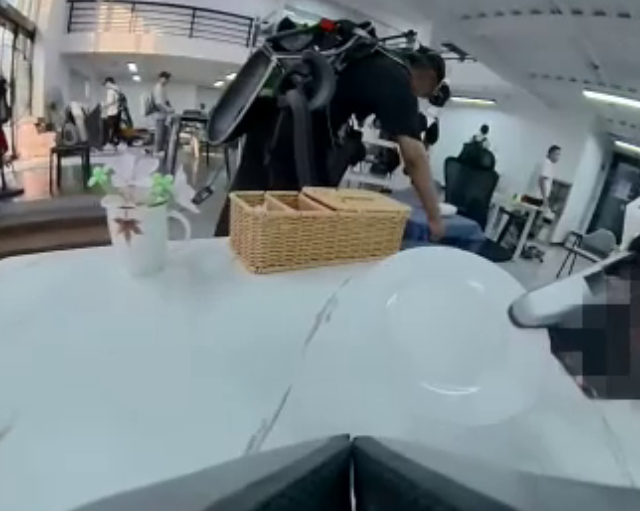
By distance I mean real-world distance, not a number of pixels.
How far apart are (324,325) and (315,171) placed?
0.50 m

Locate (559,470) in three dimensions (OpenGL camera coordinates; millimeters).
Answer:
(199, -178, -166)

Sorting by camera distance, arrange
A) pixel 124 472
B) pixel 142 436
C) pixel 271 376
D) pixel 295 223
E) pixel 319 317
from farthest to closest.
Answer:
pixel 295 223, pixel 319 317, pixel 271 376, pixel 142 436, pixel 124 472

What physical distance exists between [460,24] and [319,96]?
161.95 inches

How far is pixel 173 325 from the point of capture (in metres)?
0.30

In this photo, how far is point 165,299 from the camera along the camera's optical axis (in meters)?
0.34

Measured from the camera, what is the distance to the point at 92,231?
2260 millimetres

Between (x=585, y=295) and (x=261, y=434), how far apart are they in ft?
0.83

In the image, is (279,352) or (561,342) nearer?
(561,342)

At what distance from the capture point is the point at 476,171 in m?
2.16

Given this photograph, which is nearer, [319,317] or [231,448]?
[231,448]

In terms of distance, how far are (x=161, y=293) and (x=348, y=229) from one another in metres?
0.29

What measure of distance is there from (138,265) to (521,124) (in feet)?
19.38

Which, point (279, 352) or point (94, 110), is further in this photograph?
point (94, 110)

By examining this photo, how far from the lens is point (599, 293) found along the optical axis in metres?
0.15

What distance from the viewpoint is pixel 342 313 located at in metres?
0.36

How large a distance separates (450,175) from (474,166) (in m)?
0.21

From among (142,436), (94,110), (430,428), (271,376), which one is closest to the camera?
(142,436)

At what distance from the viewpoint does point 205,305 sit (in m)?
0.34

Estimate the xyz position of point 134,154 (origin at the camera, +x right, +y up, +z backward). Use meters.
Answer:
(-0.224, 0.125, -0.330)

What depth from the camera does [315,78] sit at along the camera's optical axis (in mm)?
766

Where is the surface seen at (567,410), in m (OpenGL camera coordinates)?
(0.261, -0.161, -0.229)

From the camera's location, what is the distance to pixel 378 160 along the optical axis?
10.315 feet
